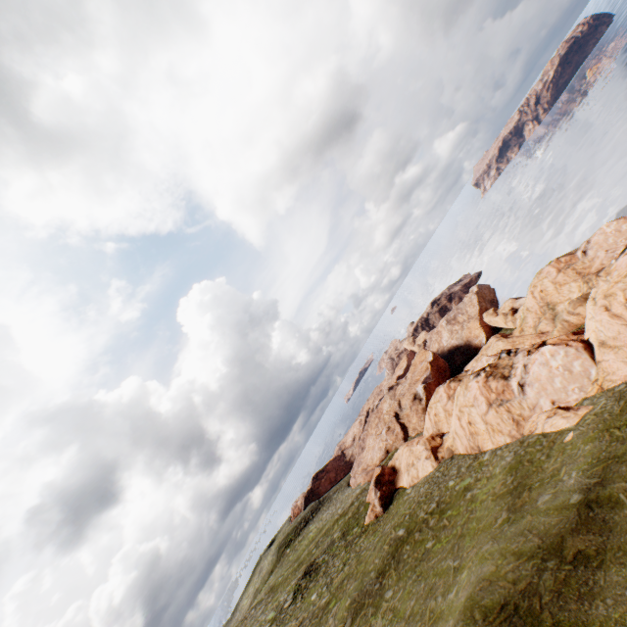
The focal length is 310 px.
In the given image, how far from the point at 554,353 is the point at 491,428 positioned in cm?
996

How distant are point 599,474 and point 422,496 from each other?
74.3 feet

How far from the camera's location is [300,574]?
44.9m

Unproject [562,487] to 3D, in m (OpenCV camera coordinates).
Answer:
(14.32, 9.98, 18.00)

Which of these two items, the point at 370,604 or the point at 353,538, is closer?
the point at 370,604

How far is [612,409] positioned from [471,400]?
14129 millimetres

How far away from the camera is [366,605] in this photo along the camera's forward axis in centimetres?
2631

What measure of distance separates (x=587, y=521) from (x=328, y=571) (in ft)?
120

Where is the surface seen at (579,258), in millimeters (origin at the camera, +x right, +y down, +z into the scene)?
(38975, -8111, 45938)

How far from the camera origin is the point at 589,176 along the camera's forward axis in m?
79.4

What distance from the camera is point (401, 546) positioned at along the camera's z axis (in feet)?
97.7

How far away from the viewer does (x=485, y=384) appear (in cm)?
3297

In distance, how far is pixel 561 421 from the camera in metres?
25.0

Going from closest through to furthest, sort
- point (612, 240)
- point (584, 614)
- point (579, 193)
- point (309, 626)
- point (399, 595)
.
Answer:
1. point (584, 614)
2. point (399, 595)
3. point (309, 626)
4. point (612, 240)
5. point (579, 193)

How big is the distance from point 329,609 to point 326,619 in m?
1.36

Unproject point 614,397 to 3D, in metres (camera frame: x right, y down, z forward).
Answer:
(21.16, 5.88, 22.02)

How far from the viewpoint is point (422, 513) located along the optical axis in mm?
31875

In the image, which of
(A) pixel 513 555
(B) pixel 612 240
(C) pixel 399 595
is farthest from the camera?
(B) pixel 612 240

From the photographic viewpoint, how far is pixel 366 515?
47281 mm

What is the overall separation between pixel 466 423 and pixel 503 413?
4865 mm

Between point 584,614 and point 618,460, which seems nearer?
point 584,614

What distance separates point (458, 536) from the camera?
77.9 ft

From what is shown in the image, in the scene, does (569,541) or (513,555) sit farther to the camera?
(513,555)
